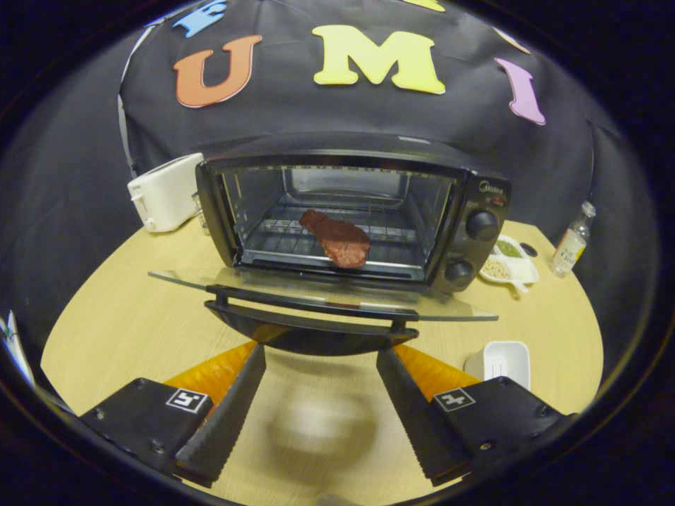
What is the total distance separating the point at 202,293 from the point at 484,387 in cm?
36.4

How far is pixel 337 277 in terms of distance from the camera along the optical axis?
0.981 feet

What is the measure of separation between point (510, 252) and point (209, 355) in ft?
1.85

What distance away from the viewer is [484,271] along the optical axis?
33.6 cm

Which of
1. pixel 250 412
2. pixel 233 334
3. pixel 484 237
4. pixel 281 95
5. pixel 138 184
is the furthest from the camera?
pixel 281 95

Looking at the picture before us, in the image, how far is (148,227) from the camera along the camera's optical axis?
420 mm

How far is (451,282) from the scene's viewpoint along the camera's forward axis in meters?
0.26

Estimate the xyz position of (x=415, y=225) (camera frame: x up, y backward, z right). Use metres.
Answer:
(0.051, -0.348, 0.127)

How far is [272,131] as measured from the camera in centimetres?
53.7

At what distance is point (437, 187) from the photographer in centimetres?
24.6

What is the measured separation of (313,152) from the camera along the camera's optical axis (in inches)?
7.76

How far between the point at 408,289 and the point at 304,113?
0.57 metres

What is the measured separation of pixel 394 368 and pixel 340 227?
23.6 cm

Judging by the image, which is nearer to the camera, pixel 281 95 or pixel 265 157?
pixel 265 157

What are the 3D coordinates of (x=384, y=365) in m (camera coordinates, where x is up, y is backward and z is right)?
(-0.083, -0.127, 0.031)

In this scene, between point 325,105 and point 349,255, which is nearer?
point 349,255

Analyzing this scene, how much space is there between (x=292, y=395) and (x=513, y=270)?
43.4 cm

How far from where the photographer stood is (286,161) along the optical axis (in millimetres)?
205

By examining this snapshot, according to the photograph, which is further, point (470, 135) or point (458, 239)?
point (470, 135)

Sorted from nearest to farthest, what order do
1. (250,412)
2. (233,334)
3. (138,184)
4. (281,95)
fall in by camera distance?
(250,412), (233,334), (138,184), (281,95)

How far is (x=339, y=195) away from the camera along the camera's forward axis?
0.47m

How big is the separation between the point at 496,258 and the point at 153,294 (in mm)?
633

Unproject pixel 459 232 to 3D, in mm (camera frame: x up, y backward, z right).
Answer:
(26, -225, 136)
